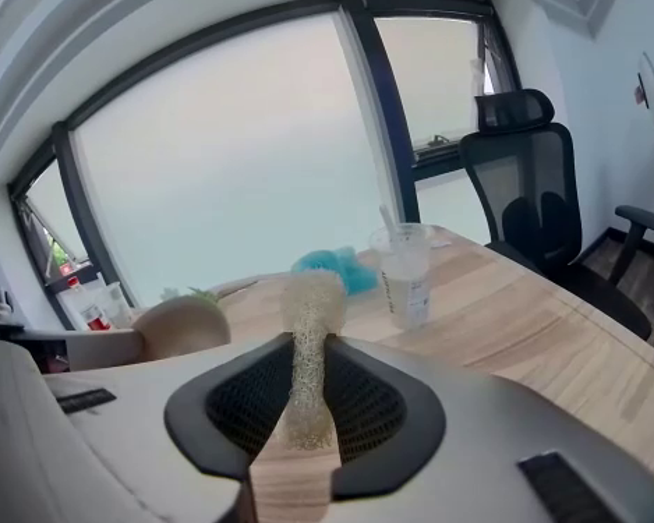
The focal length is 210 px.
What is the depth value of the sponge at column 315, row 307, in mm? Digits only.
114
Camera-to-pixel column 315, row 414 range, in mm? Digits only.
106
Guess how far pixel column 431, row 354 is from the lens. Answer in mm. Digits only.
277
